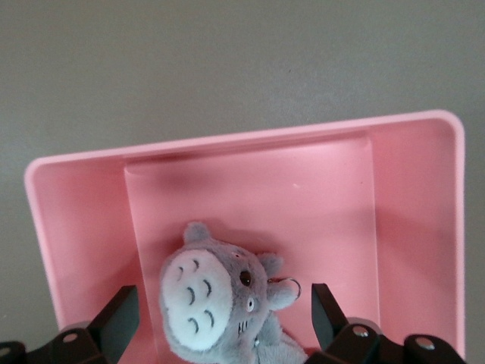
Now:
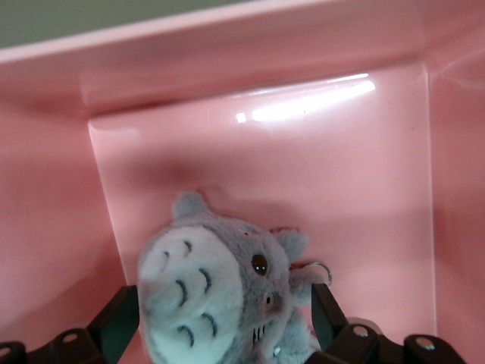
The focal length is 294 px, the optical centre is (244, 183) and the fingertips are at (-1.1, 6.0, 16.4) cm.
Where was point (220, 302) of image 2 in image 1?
[217, 303]
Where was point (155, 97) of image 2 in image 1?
[176, 153]
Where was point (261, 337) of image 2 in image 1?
[244, 330]
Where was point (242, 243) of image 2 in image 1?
[233, 263]
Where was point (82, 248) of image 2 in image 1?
[115, 255]
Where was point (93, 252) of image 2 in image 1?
[122, 258]
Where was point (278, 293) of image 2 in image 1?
[258, 299]
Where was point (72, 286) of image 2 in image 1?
[109, 280]
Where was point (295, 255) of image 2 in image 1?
[272, 272]
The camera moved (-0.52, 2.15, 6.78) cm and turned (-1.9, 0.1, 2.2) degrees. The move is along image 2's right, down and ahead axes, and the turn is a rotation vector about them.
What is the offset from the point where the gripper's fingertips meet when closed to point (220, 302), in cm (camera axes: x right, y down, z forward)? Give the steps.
Same point in image 1: (217, 303)
Lens distortion: small
Without the rotation = (217, 303) rotated by (1.9, -0.1, -2.2) degrees = (221, 293)
Shift in y = 293 - 302 = -9 px, too small to triangulate
Depth ~ 13.5 cm
Right of the camera = (x - centre x) * depth / focal length = (220 - 244) * 13.5 / 294 = -1.1 cm
Down from the camera = (y - centre y) * depth / focal length = (302 - 183) * 13.5 / 294 = 5.5 cm
Offset = (right, down, depth) - fingertips = (-1.1, 5.5, 13.5) - (-1.1, 6.0, 16.4) = (0.0, -0.5, -2.9) cm
Between the fingers? maybe
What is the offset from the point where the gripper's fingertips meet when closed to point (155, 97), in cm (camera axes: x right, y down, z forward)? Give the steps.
Same point in image 1: (176, 153)
Lens distortion: small
Without the rotation = (176, 153) rotated by (1.9, -0.1, -2.2) degrees = (174, 146)
Shift in y = 146 - 97 = 49 px
Pixels from centre = 146 - 183 = -37 px
Depth = (focal length * move down - pixels from centre * move ahead) / shift = (294 * 2.15 - (-37) * 6.78) / 49 = (632.1 - (-250.86)) / 49 = 882.96 / 49 = 18.0 cm
Right of the camera = (x - centre x) * depth / focal length = (155 - 244) * 18.0 / 294 = -5.4 cm
Down from the camera = (y - centre y) * depth / focal length = (97 - 183) * 18.0 / 294 = -5.3 cm
Offset = (right, down, depth) - fingertips = (-5.4, -5.3, 18.0) - (-1.1, 6.0, 16.4) = (-4.3, -11.3, 1.6) cm
Between the fingers? no
